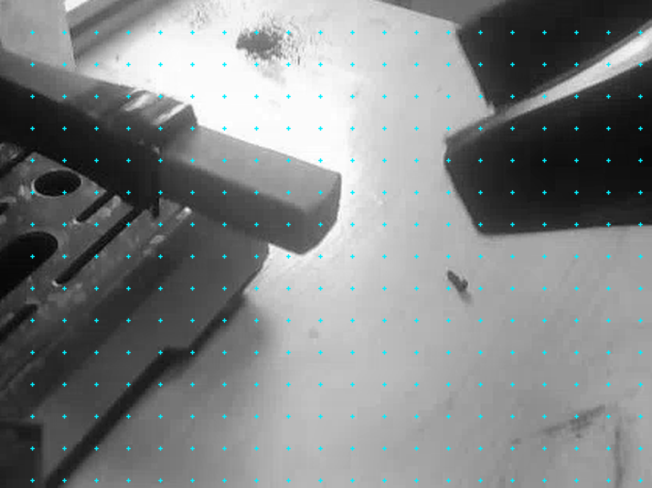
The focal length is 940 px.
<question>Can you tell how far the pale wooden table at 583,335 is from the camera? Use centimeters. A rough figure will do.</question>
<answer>43 centimeters.</answer>
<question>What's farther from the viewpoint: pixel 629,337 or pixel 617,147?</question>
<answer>Pixel 629,337.</answer>
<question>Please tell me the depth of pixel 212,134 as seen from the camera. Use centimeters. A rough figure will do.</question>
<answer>26 centimeters.</answer>
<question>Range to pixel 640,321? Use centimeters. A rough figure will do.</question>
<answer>44 centimeters.</answer>
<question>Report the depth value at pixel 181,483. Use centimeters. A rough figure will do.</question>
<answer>36 centimeters.</answer>
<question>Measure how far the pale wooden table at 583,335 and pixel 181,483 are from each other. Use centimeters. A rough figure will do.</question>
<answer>19 centimeters.</answer>
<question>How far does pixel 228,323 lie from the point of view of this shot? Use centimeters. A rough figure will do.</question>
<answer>43 centimeters.</answer>
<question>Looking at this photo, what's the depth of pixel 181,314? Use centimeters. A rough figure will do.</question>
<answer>39 centimeters.</answer>
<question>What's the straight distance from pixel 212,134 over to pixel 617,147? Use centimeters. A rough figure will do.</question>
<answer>12 centimeters.</answer>
